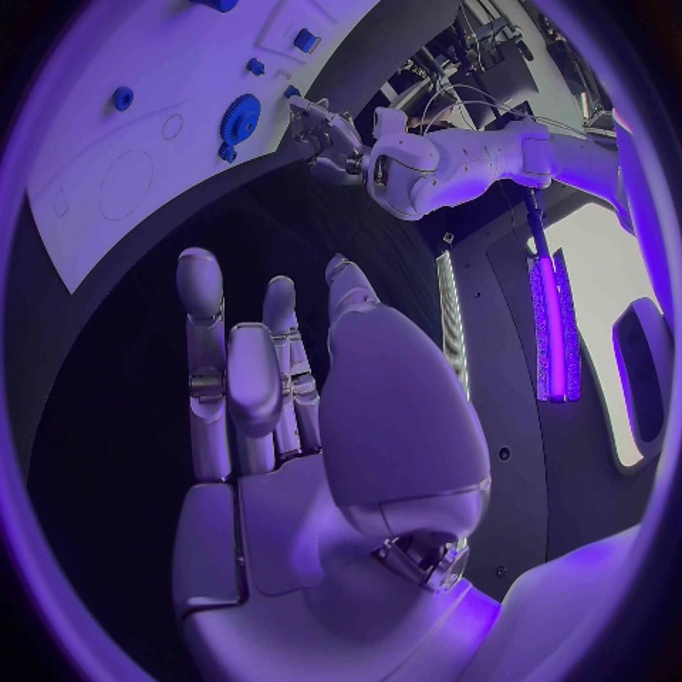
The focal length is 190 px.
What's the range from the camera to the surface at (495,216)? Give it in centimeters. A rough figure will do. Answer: 222cm
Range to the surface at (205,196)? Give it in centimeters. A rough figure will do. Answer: 25cm
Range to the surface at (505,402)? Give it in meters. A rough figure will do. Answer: 1.24m
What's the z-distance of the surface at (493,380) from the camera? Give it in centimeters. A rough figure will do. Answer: 140cm
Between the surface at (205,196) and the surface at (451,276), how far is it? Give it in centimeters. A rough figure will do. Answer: 290cm
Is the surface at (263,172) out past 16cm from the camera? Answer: yes
